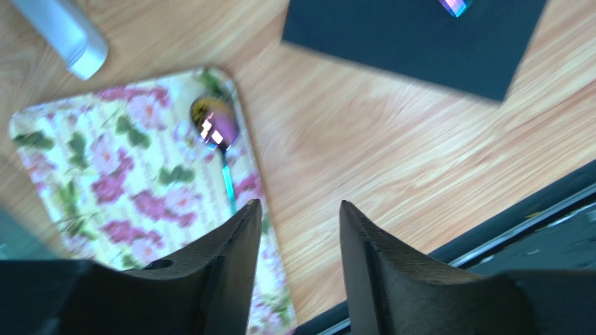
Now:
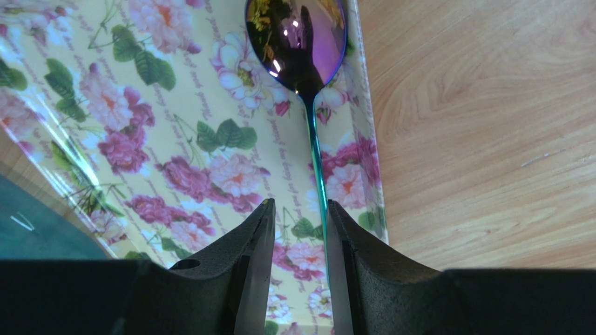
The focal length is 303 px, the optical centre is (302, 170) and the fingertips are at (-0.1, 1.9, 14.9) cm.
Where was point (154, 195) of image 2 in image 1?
[123, 219]
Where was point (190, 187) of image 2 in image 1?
[150, 211]
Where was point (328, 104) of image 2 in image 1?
[233, 156]
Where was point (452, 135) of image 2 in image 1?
[299, 171]
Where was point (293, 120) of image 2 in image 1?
[215, 165]
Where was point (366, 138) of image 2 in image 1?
[255, 174]
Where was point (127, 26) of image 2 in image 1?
[127, 116]
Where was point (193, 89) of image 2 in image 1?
[159, 149]
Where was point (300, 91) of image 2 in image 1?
[217, 149]
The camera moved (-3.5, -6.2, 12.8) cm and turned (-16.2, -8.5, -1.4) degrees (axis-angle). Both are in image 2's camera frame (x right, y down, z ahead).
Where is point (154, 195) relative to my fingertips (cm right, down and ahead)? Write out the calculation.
Match in image 1: (123, 219)
Lens distortion: small
Without the rotation = (123, 219) rotated by (16.2, 8.5, 1.4) degrees = (180, 129)
Disparity in y = 129 - 195 = -66 px
Pixels from centre = 129 - 170 = -41 px
Depth = (focal length * move down - pixels from centre * move ahead) / disparity = (303 * (-6.2) - (-41) * 12.8) / (-66) = (-1878.6 - (-524.8)) / (-66) = -1353.8 / (-66) = 20.5 cm
Right of the camera = (x - centre x) * depth / focal length = (154 - 302) * 20.5 / 303 = -10.0 cm
Down from the camera = (y - centre y) * depth / focal length = (195 - 170) * 20.5 / 303 = 1.7 cm
Offset = (right, down, depth) - fingertips = (-10.0, 1.7, 20.5) - (-0.1, 1.9, 14.9) = (-9.9, -0.2, 5.6) cm
Would closing now pinch that exact spot? no
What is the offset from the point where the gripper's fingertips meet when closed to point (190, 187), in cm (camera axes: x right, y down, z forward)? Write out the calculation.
Match in image 1: (150, 211)
Lens distortion: small
Without the rotation = (150, 211) rotated by (16.2, 8.5, 1.4) degrees = (203, 122)
Disparity in y = 122 - 187 = -65 px
Pixels from centre = 122 - 170 = -48 px
Depth = (focal length * move down - pixels from centre * move ahead) / disparity = (303 * (-6.2) - (-48) * 12.8) / (-65) = (-1878.6 - (-614.4)) / (-65) = -1264.2 / (-65) = 19.4 cm
Right of the camera = (x - centre x) * depth / focal length = (190 - 302) * 19.4 / 303 = -7.2 cm
Down from the camera = (y - centre y) * depth / focal length = (187 - 170) * 19.4 / 303 = 1.1 cm
Offset = (right, down, depth) - fingertips = (-7.2, 1.1, 19.4) - (-0.1, 1.9, 14.9) = (-7.1, -0.8, 4.5) cm
Would closing now pinch that exact spot? no
